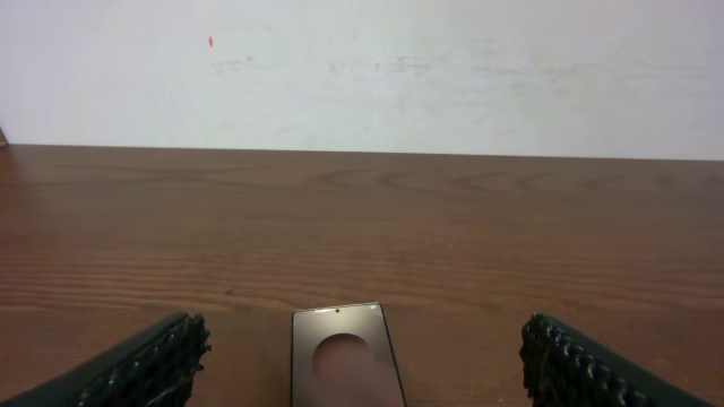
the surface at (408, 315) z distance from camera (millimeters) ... 314
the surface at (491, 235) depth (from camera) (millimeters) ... 419
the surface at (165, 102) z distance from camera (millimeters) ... 581
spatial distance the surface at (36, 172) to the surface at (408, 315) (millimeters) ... 557
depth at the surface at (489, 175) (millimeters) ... 553
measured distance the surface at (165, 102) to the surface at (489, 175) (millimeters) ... 519
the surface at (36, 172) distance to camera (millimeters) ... 513
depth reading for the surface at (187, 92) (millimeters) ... 574
